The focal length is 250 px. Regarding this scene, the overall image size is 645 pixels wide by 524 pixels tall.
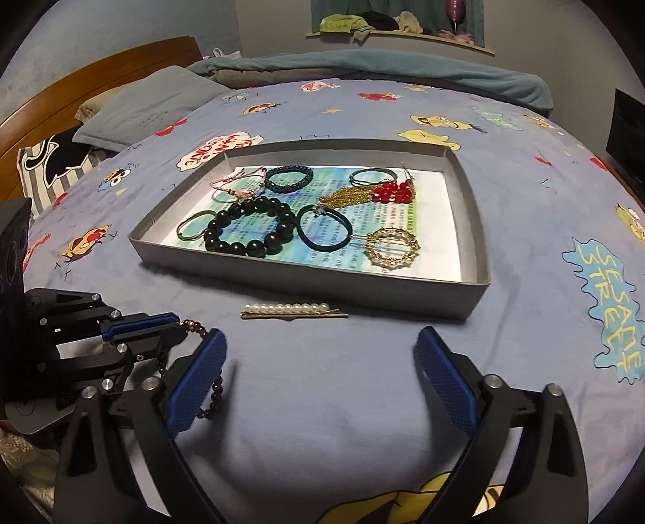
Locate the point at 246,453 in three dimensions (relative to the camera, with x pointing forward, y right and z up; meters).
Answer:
(0.094, -0.036, -0.095)

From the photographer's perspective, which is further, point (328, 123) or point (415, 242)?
point (328, 123)

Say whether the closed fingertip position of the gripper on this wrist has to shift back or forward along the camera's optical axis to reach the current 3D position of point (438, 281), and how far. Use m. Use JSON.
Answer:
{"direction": "back", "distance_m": 0.018}

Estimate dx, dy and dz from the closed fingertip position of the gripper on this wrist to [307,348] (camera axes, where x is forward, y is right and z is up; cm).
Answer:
(0.2, -0.8, -1.0)

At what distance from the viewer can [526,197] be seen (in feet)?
0.67

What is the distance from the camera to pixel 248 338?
142 mm

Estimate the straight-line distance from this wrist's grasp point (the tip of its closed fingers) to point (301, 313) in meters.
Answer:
0.02

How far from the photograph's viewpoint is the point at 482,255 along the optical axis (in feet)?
0.40

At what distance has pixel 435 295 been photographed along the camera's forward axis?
0.12 m

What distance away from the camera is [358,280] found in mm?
126

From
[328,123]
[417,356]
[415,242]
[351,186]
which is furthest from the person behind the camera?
[328,123]

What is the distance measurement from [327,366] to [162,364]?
110mm

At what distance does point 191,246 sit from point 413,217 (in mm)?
203

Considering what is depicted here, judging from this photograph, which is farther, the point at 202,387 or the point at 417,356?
the point at 417,356

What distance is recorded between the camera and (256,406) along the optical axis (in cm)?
11.0

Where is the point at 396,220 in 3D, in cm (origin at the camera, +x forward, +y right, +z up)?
(19.8, 6.4, 3.6)

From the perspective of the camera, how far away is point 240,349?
0.14m

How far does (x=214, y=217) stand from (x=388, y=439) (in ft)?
0.81

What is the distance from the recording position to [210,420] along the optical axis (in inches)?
4.19

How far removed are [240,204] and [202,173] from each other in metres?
0.10

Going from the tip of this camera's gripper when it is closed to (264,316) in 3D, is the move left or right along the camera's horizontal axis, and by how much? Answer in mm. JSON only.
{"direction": "left", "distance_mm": 35}

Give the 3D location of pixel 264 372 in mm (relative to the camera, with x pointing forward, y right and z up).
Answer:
(124, -30, -59)

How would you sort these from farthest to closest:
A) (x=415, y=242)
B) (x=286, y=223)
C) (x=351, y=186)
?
(x=351, y=186) → (x=286, y=223) → (x=415, y=242)

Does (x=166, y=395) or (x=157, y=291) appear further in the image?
(x=157, y=291)

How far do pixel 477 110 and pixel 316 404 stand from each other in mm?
758

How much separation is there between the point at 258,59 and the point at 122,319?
1324 mm

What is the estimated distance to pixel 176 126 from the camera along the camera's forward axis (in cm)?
59.5
